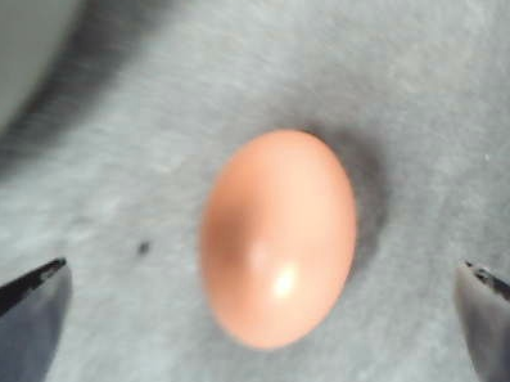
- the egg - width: 0.04 m
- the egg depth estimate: 0.15 m
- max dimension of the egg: 0.06 m
